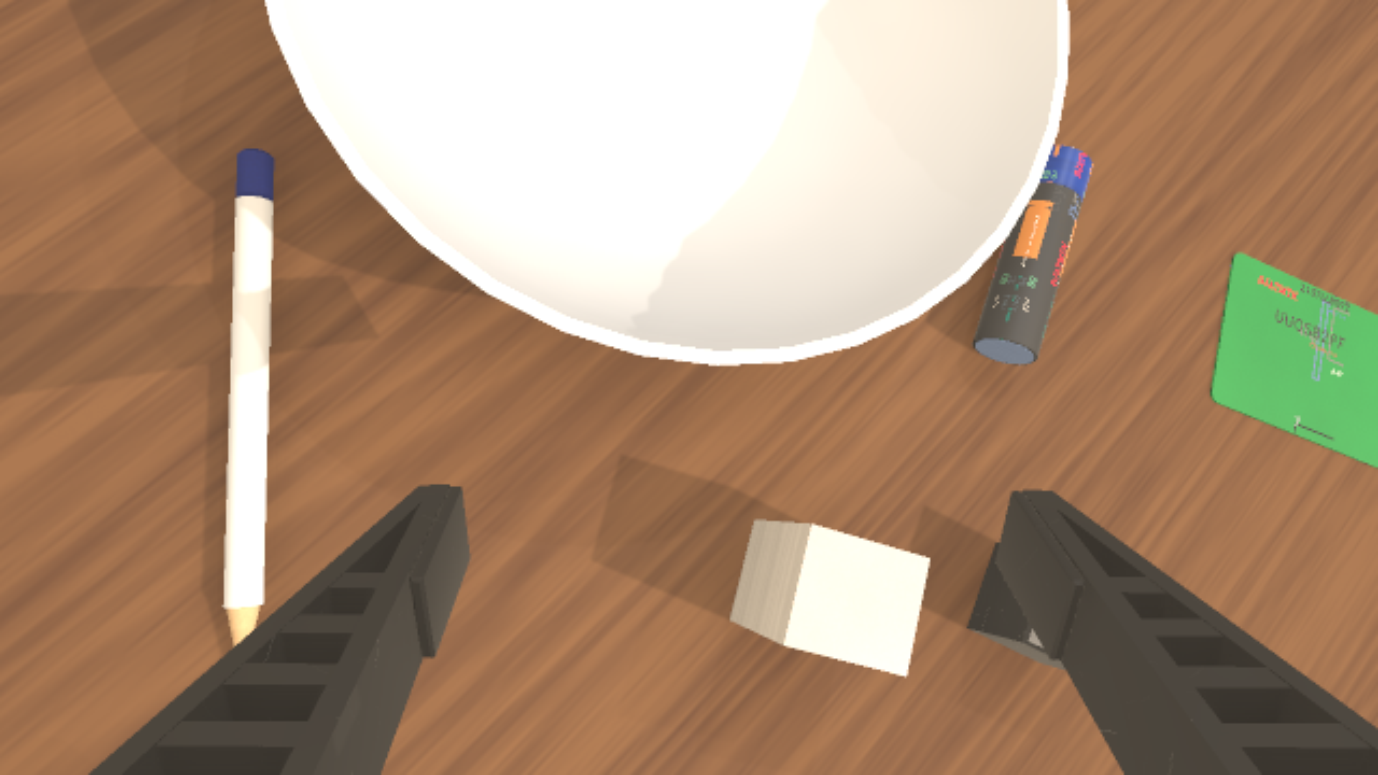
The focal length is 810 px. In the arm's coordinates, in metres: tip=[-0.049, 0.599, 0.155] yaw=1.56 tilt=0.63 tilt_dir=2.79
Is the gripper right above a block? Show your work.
Block: pixel (832, 595)
Spot straight below the gripper: (618, 512)
Offset right in the image ~ 0.041 m
Offset up in the image ~ -0.018 m
Image right, in the arm's axes = (cos(yaw), sin(yaw)) = (cos(1.56), sin(1.56)) = (0.011, 1.000)
Image up, in the arm's axes = (-sin(yaw), cos(yaw)) = (-1.000, 0.011)
Move = offset right * image right + offset up * image up = 0.041 * (0.011, 1.000) + (-0.018) * (-1.000, 0.011) = (0.018, 0.041) m
Goal = tip + move = (-0.049, 0.599) + (0.018, 0.041) = (-0.031, 0.640) m
Distance to move = sqrt(0.018**2 + 0.041**2) = 0.045 m
Lined up (within 0.02 m)? 0.045 >= 0.02, so no
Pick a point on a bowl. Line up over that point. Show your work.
Bowl: pixel (694, 153)
Spot straight below the gripper: (618, 512)
Offset right in the image ~ 0.018 m
Offset up in the image ~ 0.098 m
Image right, in the arm's axes = (cos(yaw), sin(yaw)) = (cos(1.56), sin(1.56)) = (0.011, 1.000)
Image up, in the arm's axes = (-sin(yaw), cos(yaw)) = (-1.000, 0.011)
Move = offset right * image right + offset up * image up = 0.018 * (0.011, 1.000) + 0.098 * (-1.000, 0.011) = (-0.098, 0.019) m
Goal = tip + move = (-0.049, 0.599) + (-0.098, 0.019) = (-0.147, 0.618) m
Distance to move = sqrt((-0.098)**2 + 0.019**2) = 0.100 m
Lined up before the move (within 0.02 m)? 0.100 >= 0.02, so no
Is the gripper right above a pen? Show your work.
Pen: pixel (248, 392)
Spot straight below the gripper: (618, 512)
Offset right in the image ~ -0.087 m
Offset up in the image ~ 0.027 m
Image right, in the arm's axes = (cos(yaw), sin(yaw)) = (cos(1.56), sin(1.56)) = (0.011, 1.000)
Image up, in the arm's axes = (-sin(yaw), cos(yaw)) = (-1.000, 0.011)
Move = offset right * image right + offset up * image up = -0.087 * (0.011, 1.000) + 0.027 * (-1.000, 0.011) = (-0.028, -0.087) m
Goal = tip + move = (-0.049, 0.599) + (-0.028, -0.087) = (-0.077, 0.512) m
Distance to move = sqrt((-0.028)**2 + (-0.087)**2) = 0.091 m
Lined up (within 0.02 m)? 0.091 >= 0.02, so no
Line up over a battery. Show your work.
Battery: pixel (1034, 261)
Spot straight below the gripper: (618, 512)
Offset right in the image ~ 0.116 m
Offset up in the image ~ 0.072 m
Image right, in the arm's axes = (cos(yaw), sin(yaw)) = (cos(1.56), sin(1.56)) = (0.011, 1.000)
Image up, in the arm's axes = (-sin(yaw), cos(yaw)) = (-1.000, 0.011)
Move = offset right * image right + offset up * image up = 0.116 * (0.011, 1.000) + 0.072 * (-1.000, 0.011) = (-0.071, 0.117) m
Goal = tip + move = (-0.049, 0.599) + (-0.071, 0.117) = (-0.120, 0.716) m
Distance to move = sqrt((-0.071)**2 + 0.117**2) = 0.137 m
Lined up before the move (within 0.02 m)? 0.137 >= 0.02, so no
